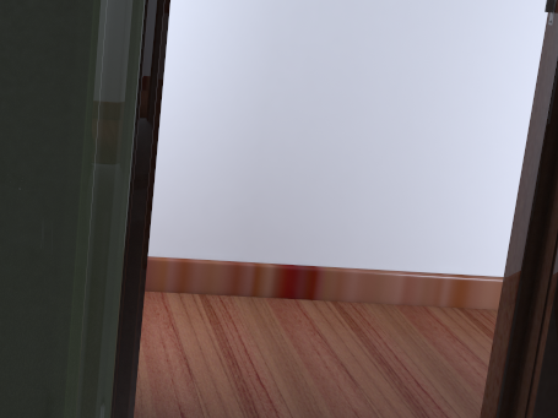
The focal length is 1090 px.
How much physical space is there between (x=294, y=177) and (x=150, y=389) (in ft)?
3.37

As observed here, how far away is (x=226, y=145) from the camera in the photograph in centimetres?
338

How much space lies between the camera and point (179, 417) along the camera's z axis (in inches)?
98.6

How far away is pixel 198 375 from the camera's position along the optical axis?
2.77m

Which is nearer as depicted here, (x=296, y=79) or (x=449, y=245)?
(x=296, y=79)

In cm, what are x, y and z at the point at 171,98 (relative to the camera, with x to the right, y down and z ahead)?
(-33, -34, 331)

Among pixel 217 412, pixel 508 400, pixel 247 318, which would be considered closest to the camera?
pixel 508 400

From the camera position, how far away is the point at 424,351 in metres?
3.17

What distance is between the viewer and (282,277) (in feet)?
11.4

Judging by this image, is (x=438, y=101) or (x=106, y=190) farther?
(x=438, y=101)

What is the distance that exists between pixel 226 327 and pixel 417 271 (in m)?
0.76

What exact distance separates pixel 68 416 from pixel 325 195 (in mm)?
2494

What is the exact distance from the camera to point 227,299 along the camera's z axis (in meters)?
3.43

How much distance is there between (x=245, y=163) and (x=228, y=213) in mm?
169

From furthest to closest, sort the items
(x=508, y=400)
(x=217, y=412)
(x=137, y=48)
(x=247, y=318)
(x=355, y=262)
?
(x=355, y=262)
(x=247, y=318)
(x=217, y=412)
(x=508, y=400)
(x=137, y=48)

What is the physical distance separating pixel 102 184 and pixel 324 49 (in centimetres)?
246

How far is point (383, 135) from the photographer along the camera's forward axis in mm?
3467

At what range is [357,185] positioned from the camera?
349 centimetres

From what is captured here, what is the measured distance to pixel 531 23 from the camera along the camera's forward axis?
3.47m

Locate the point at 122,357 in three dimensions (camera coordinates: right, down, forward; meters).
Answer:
(-0.27, 0.26, 1.88)

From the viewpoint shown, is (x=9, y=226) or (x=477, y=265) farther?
(x=477, y=265)

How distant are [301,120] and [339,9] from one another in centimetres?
36

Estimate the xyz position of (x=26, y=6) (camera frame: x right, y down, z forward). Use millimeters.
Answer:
(-216, -173, 922)
